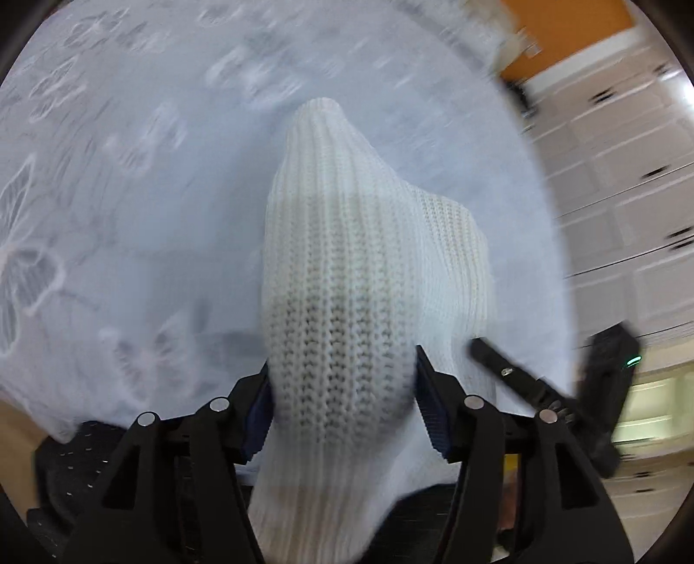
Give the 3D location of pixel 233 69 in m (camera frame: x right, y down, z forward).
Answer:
(-0.121, -0.227, 0.200)

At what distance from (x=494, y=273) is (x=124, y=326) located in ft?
1.342

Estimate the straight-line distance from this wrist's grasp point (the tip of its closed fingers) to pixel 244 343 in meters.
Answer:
0.073

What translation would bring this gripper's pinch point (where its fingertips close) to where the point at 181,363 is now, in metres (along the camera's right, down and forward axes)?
(-0.101, 0.016, 0.006)

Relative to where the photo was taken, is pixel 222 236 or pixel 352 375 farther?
pixel 222 236

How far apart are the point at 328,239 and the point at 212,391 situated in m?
0.121

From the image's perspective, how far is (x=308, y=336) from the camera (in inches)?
3.85

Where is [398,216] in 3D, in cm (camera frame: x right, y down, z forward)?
(2.5, -3.0, 12.1)

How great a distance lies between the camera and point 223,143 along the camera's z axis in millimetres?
177

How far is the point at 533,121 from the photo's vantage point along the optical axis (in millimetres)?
1459

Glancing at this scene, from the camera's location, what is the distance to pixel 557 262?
56.3 centimetres

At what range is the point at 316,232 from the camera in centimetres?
10.9

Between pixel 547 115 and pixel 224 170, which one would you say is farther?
pixel 547 115

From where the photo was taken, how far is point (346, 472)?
0.092m

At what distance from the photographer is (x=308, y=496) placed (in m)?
0.089

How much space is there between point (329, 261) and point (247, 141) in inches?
6.13

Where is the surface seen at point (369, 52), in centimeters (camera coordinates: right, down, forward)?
(4.2, -40.6, 34.2)

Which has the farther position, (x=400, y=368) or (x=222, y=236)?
(x=222, y=236)

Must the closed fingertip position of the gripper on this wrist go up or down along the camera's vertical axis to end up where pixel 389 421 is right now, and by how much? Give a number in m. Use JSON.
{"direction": "down", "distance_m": 0.023}

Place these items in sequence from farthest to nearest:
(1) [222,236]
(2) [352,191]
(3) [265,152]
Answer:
(3) [265,152] > (1) [222,236] > (2) [352,191]

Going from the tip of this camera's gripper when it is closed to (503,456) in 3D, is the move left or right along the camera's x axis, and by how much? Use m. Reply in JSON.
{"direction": "right", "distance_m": 0.041}

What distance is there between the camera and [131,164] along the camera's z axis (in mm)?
136

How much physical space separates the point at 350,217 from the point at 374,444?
0.317 feet

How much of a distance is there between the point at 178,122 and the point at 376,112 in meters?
0.235

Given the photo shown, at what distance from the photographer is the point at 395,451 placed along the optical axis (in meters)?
0.102

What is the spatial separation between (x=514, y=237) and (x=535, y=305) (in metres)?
0.131

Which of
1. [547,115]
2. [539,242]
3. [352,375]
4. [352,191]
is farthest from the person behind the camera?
[547,115]
